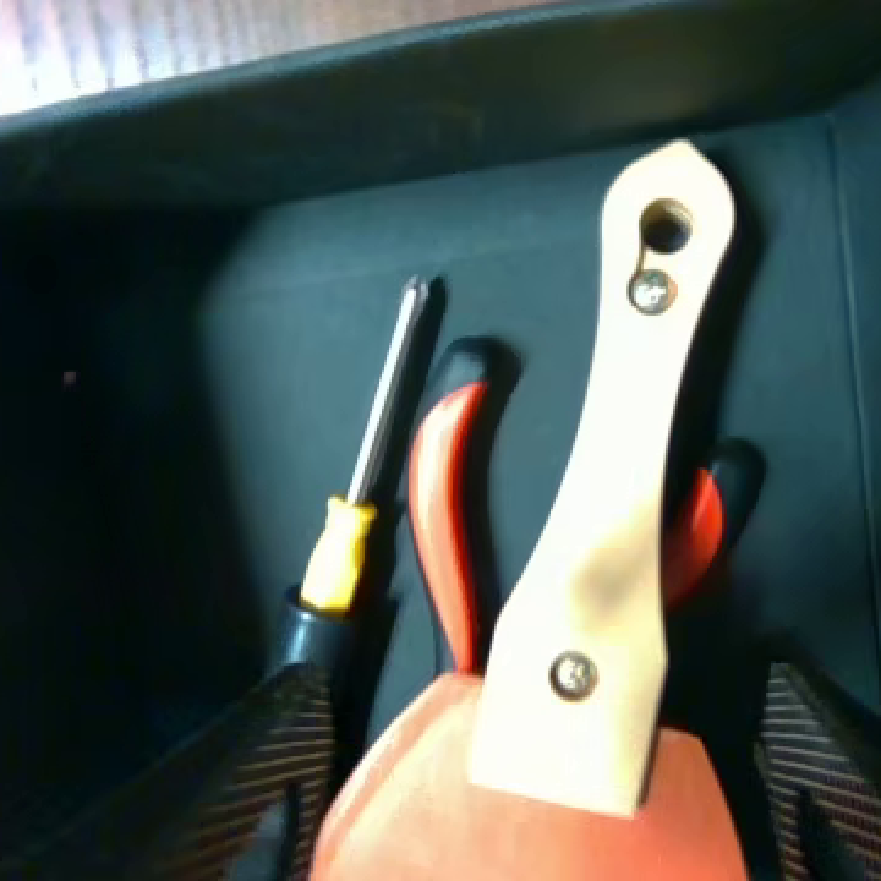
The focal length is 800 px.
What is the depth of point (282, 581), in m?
0.19
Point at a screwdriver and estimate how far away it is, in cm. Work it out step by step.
Location: (336, 564)
Opposite edges: (321, 613), (421, 280)
Span in pixels = sqrt((421 - 321)**2 + (613 - 280)**2) = 348 px
Real span ~ 7.7 cm
Distance from the camera = focal length * real span / span in pixels = 800 * 7.7 / 348 = 17.7 cm
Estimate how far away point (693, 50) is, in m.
0.11
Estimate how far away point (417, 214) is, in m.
0.17
